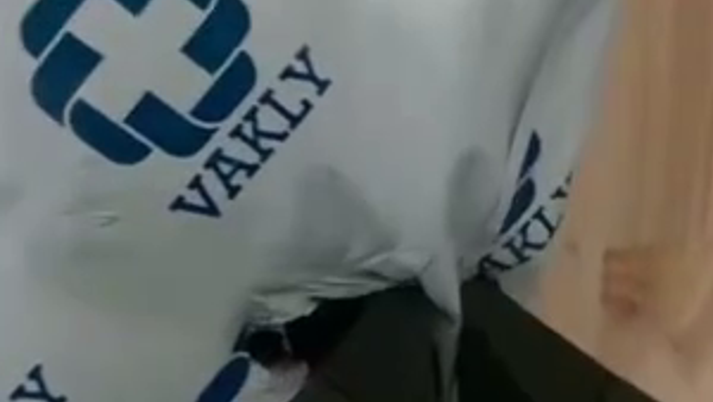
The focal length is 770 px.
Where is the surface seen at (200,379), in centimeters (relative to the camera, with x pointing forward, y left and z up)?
(9.5, 1.9, -2.2)

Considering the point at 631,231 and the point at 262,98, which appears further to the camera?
the point at 631,231

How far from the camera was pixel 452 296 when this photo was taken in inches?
3.75

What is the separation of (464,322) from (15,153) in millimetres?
55

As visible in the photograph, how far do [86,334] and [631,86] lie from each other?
8.6cm

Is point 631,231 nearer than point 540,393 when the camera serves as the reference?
No

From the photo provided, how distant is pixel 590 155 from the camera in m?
0.121

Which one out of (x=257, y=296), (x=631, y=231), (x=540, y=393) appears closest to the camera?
(x=540, y=393)

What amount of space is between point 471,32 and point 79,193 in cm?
4.9

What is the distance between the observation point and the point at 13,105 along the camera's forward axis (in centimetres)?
8.5

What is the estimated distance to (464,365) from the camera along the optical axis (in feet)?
0.294

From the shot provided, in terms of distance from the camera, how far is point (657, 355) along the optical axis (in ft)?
0.450

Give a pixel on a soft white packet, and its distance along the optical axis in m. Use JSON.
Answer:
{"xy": [81, 101], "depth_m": 0.086}

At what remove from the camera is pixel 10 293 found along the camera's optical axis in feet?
0.291

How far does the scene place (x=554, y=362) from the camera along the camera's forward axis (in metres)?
0.078

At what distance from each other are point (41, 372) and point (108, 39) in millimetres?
39

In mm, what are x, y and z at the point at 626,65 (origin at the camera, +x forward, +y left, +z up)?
(117, -42, 21)

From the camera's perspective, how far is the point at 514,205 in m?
0.100
